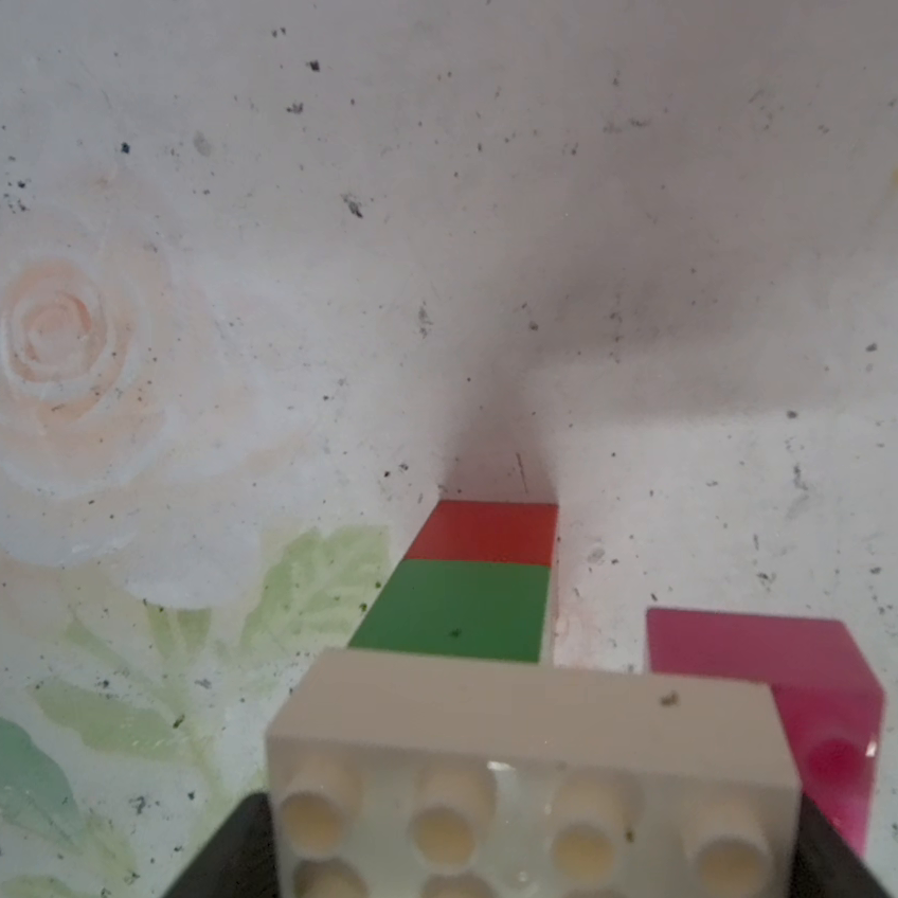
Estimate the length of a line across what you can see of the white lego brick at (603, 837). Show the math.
True size ≈ 5.9 cm
Edges: (273, 803), (790, 857)
Size in pixels = √((790 - 273)² + (857 - 803)²) = 520 px
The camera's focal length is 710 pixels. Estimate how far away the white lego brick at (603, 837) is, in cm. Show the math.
Distance from the camera = focal length · true size / size in pixels = 710 · 5.9 / 520 = 8.1 cm
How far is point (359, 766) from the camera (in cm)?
8.3
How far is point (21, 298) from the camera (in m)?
0.186
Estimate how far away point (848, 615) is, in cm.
18.4
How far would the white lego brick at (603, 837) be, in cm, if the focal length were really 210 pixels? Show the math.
Distance from the camera = focal length · true size / size in pixels = 210 · 5.9 / 520 = 2.4 cm
